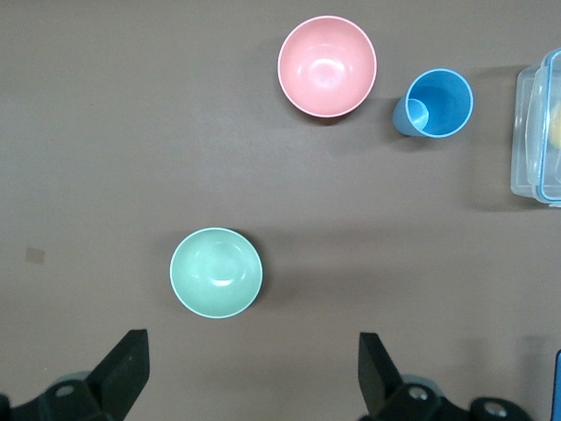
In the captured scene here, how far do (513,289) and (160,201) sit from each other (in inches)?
22.77

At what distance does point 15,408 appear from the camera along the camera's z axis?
0.350ft

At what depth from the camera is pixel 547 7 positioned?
0.53m

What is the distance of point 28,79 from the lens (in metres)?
0.55

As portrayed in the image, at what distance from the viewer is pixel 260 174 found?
558mm

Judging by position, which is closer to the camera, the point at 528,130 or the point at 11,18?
the point at 528,130

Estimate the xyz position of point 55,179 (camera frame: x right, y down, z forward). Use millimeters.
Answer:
(-358, -49, 566)

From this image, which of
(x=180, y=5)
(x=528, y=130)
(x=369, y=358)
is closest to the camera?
(x=369, y=358)

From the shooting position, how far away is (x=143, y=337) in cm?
14.7

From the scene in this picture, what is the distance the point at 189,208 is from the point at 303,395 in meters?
0.36

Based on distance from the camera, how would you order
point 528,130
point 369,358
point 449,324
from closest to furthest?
point 369,358 < point 528,130 < point 449,324

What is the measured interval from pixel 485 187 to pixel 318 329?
1.134ft

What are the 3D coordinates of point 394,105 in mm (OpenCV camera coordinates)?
(174, -160, 545)

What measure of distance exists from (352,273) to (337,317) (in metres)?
0.08

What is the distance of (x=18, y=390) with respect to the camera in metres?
0.60

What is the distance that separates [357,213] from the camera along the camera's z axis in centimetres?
56.0

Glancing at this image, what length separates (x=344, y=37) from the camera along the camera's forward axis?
1.643ft

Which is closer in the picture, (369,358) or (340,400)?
(369,358)

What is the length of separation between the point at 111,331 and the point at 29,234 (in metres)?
0.21

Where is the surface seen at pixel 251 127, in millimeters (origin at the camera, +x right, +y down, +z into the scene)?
(-44, -128, 551)

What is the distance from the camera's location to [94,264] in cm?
57.7

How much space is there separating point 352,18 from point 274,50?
12.7cm
